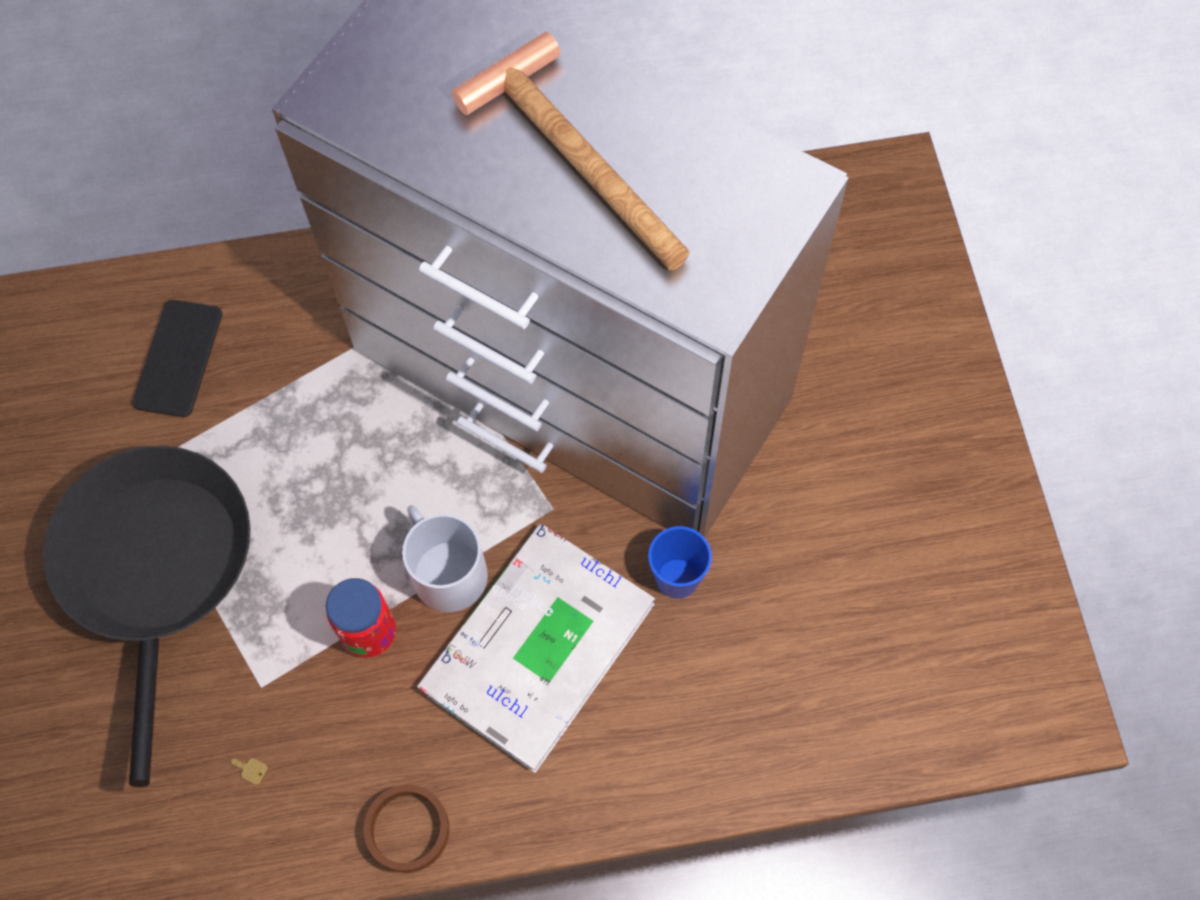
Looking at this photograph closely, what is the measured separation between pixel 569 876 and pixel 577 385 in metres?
1.03

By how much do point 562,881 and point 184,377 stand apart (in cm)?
98.4

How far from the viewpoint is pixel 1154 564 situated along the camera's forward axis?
96.62 inches

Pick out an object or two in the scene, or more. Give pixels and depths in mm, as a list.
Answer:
- jar [360,617]: 1600 mm
- key [252,770]: 1643 mm

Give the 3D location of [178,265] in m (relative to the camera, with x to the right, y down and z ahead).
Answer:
(-0.545, -0.238, 1.903)

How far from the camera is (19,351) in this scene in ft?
6.09

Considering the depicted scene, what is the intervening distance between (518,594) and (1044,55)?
177.5cm

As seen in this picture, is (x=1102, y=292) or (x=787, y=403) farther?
(x=1102, y=292)

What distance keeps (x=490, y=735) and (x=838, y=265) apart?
0.75m

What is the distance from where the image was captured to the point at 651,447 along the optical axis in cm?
155.7

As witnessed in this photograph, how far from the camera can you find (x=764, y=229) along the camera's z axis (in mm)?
1351

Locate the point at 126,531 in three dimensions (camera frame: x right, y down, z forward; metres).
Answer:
(-0.565, 0.097, 1.755)

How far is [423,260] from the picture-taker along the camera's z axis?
1490mm

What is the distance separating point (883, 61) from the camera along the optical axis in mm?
2863

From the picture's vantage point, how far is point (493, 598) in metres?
1.70

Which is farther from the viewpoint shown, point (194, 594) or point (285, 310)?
point (285, 310)

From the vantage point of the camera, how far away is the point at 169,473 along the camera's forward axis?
5.824 ft

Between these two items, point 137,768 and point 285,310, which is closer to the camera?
point 137,768
